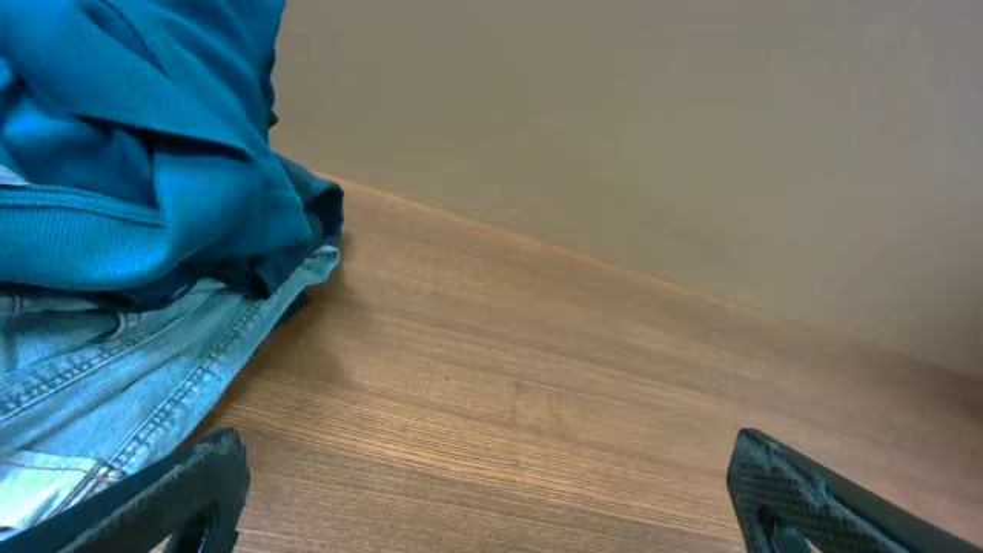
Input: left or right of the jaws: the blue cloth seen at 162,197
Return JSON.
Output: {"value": "left"}
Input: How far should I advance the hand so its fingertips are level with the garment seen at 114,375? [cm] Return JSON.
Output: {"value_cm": 12.6}
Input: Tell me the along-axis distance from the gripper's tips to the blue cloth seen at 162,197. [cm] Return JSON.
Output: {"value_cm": 12.0}
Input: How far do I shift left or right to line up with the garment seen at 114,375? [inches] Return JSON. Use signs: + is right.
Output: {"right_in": -7.3}
